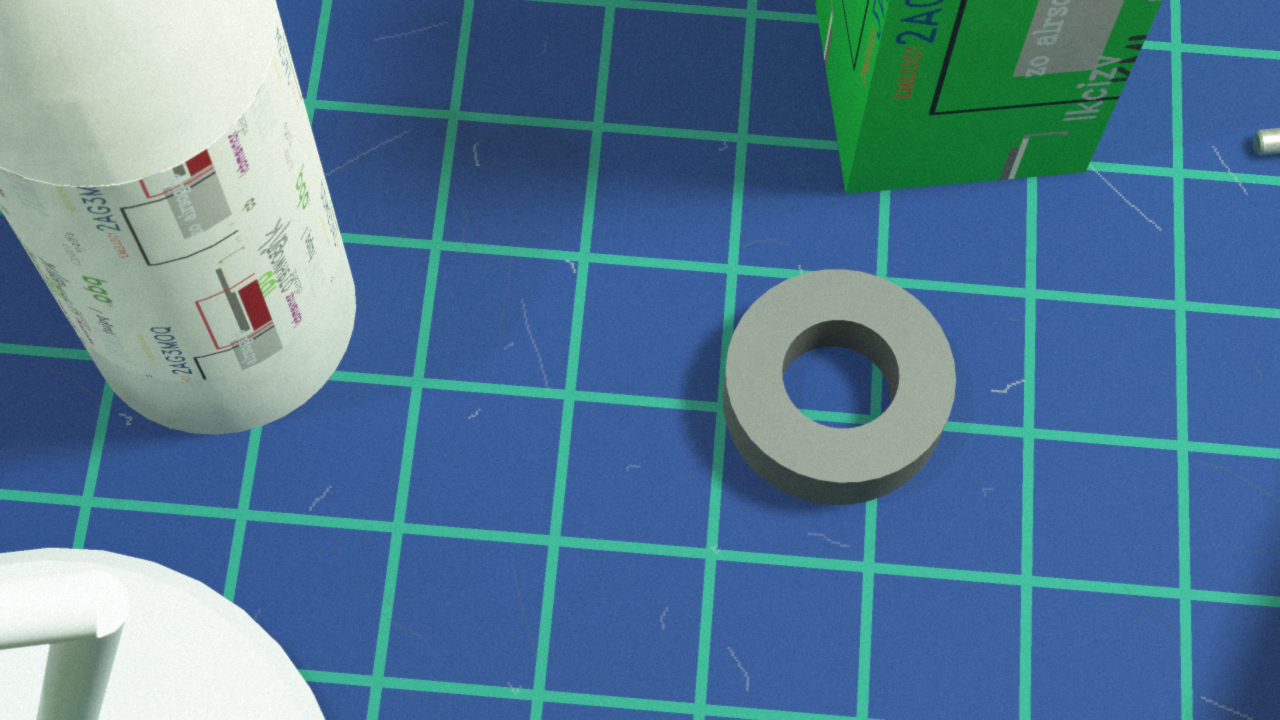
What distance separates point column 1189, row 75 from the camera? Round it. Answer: That's 25 in.
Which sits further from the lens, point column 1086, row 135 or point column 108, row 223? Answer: Point column 1086, row 135 is further.
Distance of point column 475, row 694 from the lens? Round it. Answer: 22 in or so.
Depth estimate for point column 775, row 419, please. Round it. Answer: Somewhere near 22 in.
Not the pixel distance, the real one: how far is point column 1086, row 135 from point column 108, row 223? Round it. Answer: Roughly 11 in in a straight line.
